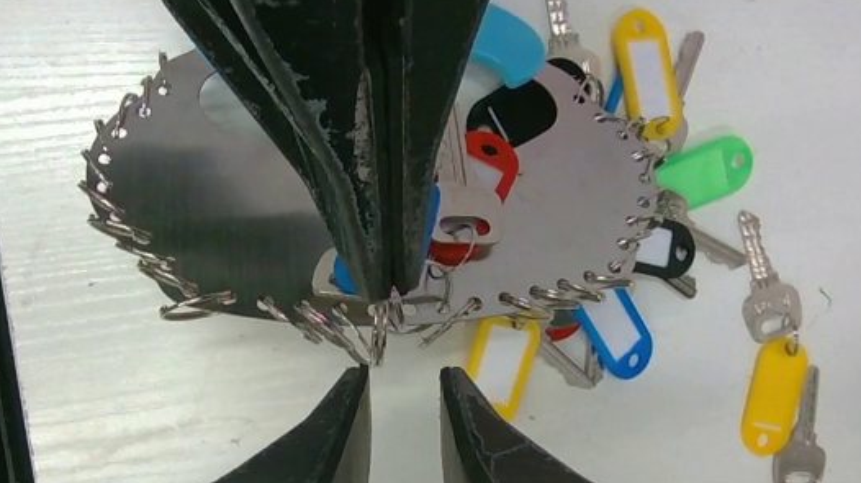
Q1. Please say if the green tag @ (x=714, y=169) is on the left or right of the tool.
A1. right

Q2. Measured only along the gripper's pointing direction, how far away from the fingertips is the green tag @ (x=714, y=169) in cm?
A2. about 11.2 cm

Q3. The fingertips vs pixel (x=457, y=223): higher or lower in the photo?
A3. lower

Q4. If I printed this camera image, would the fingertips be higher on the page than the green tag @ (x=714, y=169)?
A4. no

